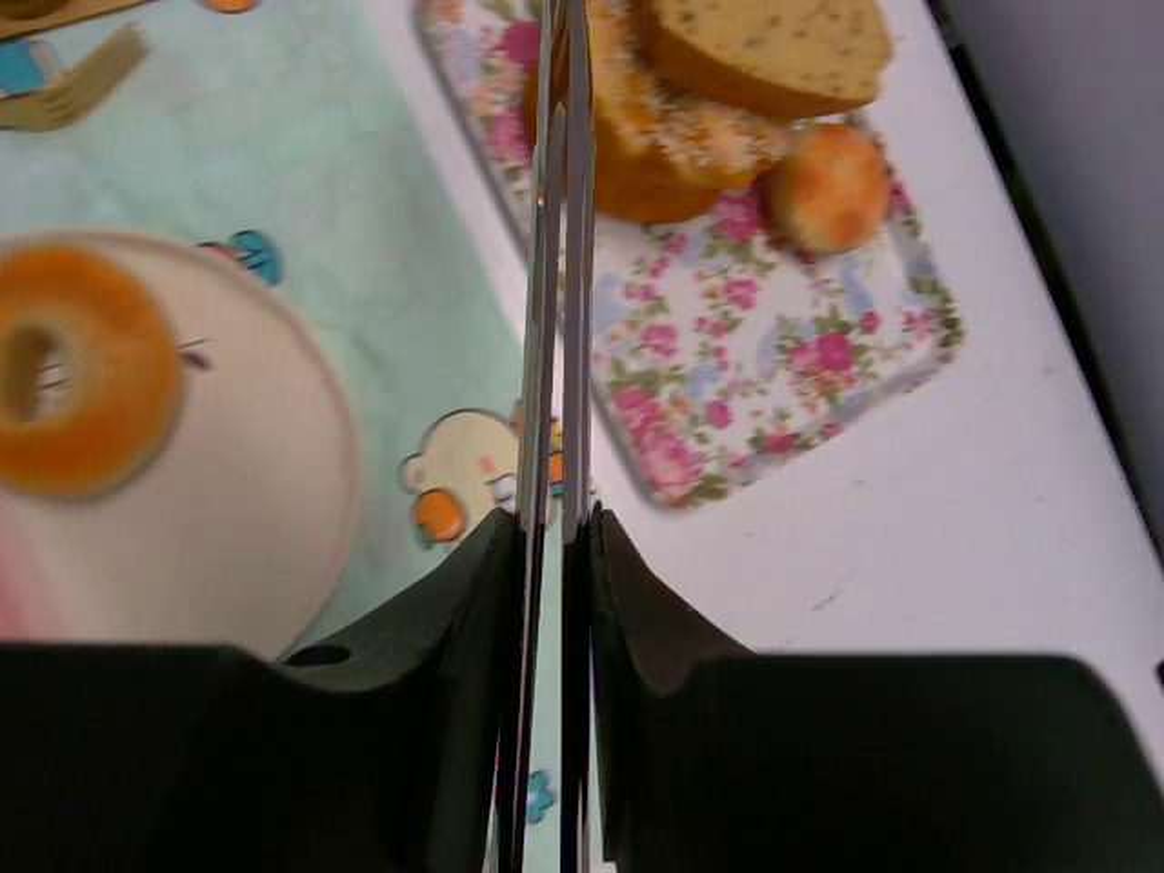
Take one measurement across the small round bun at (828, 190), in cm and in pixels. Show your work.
Actual span ~ 6.6 cm
Edge pixels: (782, 236), (875, 144)
Span in the image = sqrt((875 - 782)**2 + (236 - 144)**2) = 131 px
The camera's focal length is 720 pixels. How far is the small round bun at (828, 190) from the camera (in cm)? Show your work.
Distance = focal length * actual span / span in the image = 720 * 6.6 / 131 = 36.3 cm
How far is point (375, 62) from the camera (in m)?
0.34
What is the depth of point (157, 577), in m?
0.30
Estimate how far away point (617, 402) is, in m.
0.36
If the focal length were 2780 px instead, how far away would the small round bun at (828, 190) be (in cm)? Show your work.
Distance = focal length * actual span / span in the image = 2780 * 6.6 / 131 = 140.1 cm
